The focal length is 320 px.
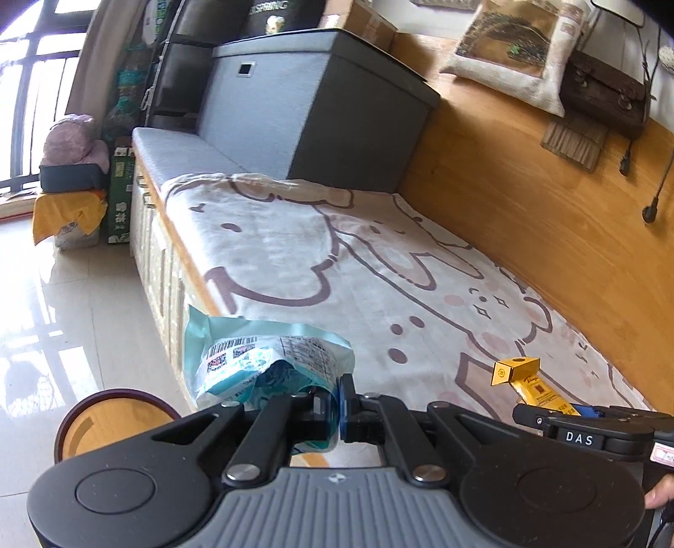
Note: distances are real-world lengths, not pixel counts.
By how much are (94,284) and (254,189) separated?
0.866m

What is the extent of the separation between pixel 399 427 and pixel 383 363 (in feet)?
0.649

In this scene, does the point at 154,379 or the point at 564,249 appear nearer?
the point at 564,249

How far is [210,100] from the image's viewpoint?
0.825m

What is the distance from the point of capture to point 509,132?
1.830ft

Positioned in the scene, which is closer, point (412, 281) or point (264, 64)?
point (412, 281)

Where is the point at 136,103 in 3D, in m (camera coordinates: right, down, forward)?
(-0.932, -0.955, 1.018)

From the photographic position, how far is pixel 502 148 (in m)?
0.582

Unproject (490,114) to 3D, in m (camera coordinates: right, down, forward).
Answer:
(0.366, -0.459, 0.578)

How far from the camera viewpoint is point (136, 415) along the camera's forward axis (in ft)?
1.500

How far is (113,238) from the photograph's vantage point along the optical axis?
1.092 meters

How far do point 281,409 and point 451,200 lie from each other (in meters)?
0.746

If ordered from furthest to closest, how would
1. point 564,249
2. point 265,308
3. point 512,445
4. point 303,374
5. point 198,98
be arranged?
point 198,98, point 564,249, point 265,308, point 303,374, point 512,445

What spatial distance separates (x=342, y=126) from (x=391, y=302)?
41.0 centimetres

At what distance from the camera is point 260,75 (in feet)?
1.959

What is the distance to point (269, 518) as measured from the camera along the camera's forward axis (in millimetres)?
47

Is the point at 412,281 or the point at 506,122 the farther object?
the point at 506,122

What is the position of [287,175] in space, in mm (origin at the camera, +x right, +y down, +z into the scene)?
(-95, -261, 576)

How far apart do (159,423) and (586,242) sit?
893mm

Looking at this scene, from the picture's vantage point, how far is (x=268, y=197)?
51.7cm

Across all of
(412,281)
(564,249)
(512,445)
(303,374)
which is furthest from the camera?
(564,249)

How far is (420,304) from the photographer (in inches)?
15.90

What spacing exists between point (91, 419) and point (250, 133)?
2.287 feet
